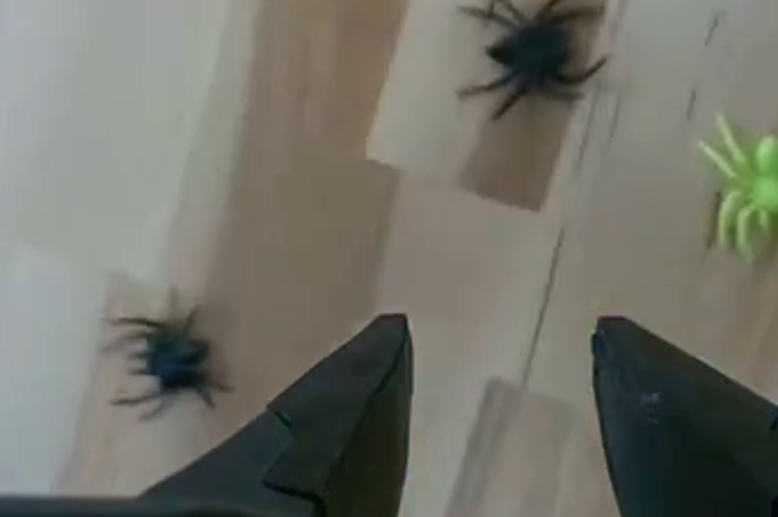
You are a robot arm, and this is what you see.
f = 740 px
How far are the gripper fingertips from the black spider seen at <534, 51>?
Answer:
8.1 cm
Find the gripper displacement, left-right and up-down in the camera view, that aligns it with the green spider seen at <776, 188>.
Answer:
right by 6.0 cm, then up by 0.9 cm
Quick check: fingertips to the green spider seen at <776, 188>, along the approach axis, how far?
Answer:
5.4 cm
